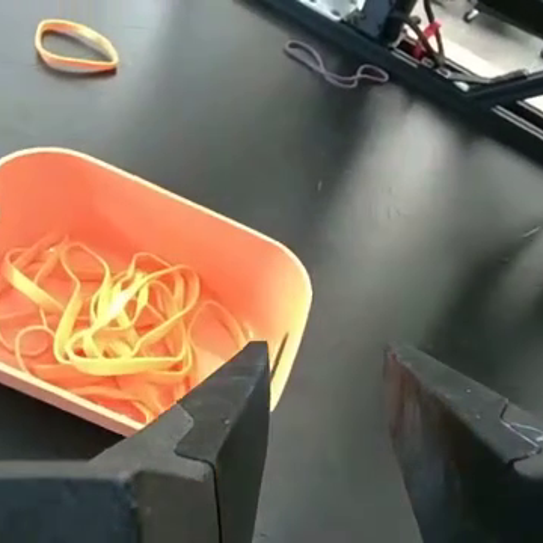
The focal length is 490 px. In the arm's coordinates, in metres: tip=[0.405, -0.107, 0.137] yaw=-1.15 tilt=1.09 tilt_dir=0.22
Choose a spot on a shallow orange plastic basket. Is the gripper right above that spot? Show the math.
Shallow orange plastic basket: at (49, 189)
Going straight down, the gripper lands at: (196, 514)
Error right in the image ~ -0.096 m
Error up in the image ~ 0.128 m
Image right, in the arm's axes = (cos(yaw), sin(yaw)) = (cos(-1.15), sin(-1.15)) = (0.408, -0.913)
Image up, in the arm's axes = (-sin(yaw), cos(yaw)) = (0.913, 0.408)
Move = error right * image right + error up * image up = -0.096 * (0.408, -0.913) + 0.128 * (0.913, 0.408) = (0.078, 0.140) m
New position = tip + move = (0.405, -0.107) + (0.078, 0.140) = (0.483, 0.033) m
Distance to move = sqrt(0.078**2 + 0.140**2) = 0.160 m
Lined up (within 0.02 m)? 0.160 >= 0.02, so no
